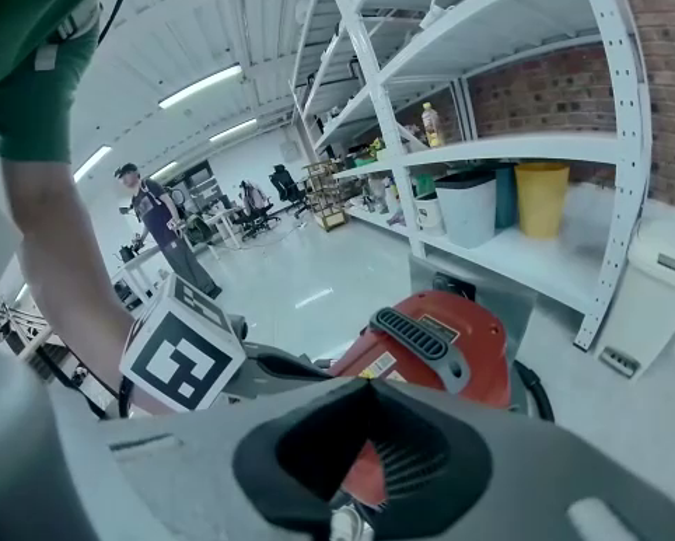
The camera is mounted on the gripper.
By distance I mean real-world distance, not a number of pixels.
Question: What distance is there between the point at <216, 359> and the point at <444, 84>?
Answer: 165.5 cm.

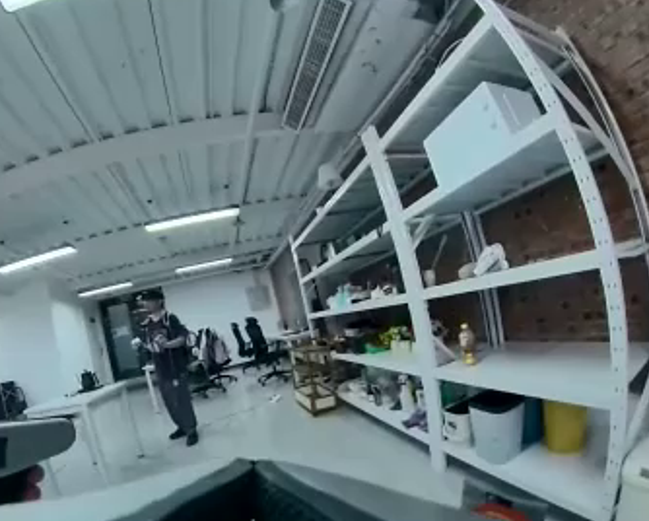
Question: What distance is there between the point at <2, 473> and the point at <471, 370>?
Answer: 158.8 cm.

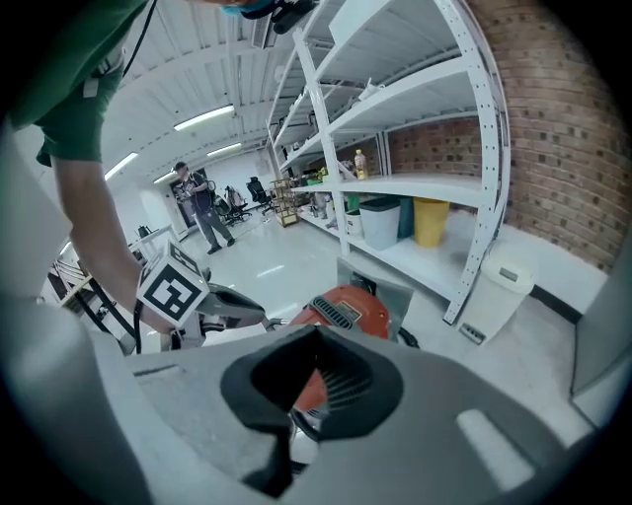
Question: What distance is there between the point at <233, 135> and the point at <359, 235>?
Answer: 561.3 cm.

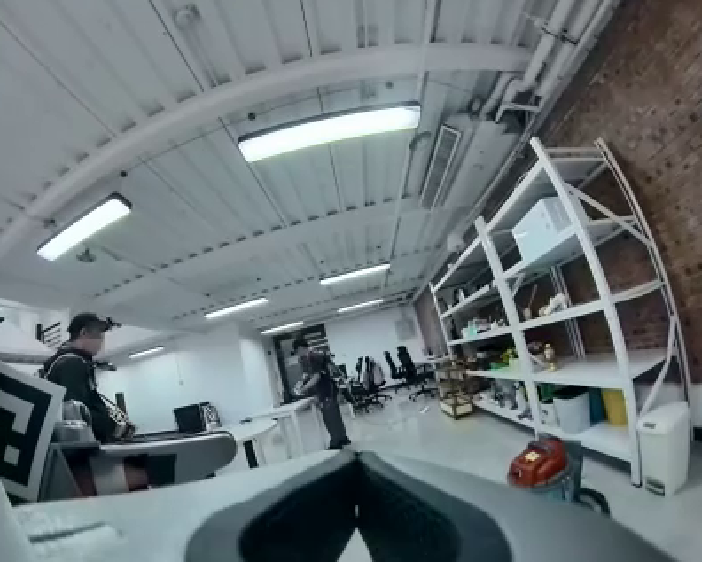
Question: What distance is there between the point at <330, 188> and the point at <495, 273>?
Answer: 186.3 cm.

